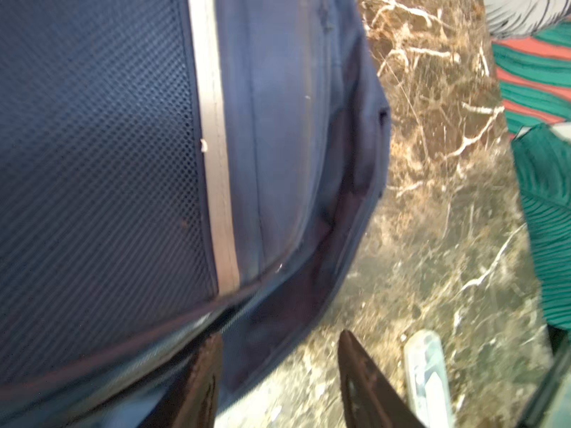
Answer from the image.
estimated 3D distance, pixel (441,232) to pixel (213,200):
29.0 cm
line length pixel (479,16) to pixel (73,111):
50.7 cm
line length pixel (547,273) to pixel (544,103):
28.6 cm
camera-to-pixel (547,273) distance:
46.6 cm
farther from viewpoint pixel (73,111) vs pixel (544,103):
pixel (544,103)
pixel (213,200) depth value:
10.7 cm
pixel (479,16)/pixel (24,132) closer to camera:
pixel (24,132)
